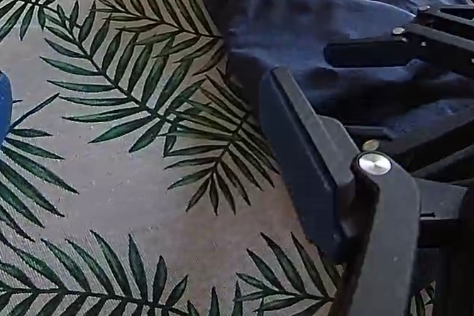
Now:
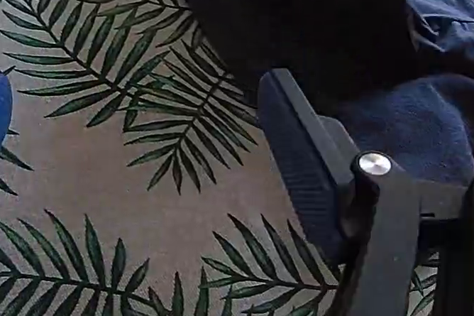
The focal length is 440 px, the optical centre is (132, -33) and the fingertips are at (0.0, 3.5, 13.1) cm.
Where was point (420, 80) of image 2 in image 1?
[438, 105]
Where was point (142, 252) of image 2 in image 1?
[182, 269]
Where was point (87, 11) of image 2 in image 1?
[126, 39]
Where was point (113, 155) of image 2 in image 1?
[154, 178]
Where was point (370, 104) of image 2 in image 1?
[387, 124]
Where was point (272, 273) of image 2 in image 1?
[300, 287]
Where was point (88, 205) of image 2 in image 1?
[131, 226]
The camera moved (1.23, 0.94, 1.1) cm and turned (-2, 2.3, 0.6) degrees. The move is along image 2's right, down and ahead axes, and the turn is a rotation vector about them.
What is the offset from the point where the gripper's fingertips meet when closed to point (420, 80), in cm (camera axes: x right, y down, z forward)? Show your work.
Same point in image 1: (438, 105)
Lens distortion: too large to triangulate
Depth ≈ 21.5 cm
Right of the camera ≈ 17.2 cm
Down from the camera ≈ 6.8 cm
Offset = (right, down, depth) - fingertips = (17.2, 6.8, 21.5) - (0.0, 3.5, 13.1) = (17.2, 3.3, 8.4) cm
Would closing now pinch that exact spot? no
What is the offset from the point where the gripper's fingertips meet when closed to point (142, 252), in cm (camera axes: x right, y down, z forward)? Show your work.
Same point in image 1: (182, 269)
Lens distortion: too large to triangulate
Depth ≈ 15.2 cm
Right of the camera ≈ 0.4 cm
Down from the camera ≈ 11.6 cm
Offset = (right, down, depth) - fingertips = (0.4, 11.6, 15.2) - (0.0, 3.5, 13.1) = (0.4, 8.1, 2.1) cm
Would closing now pinch that exact spot? no
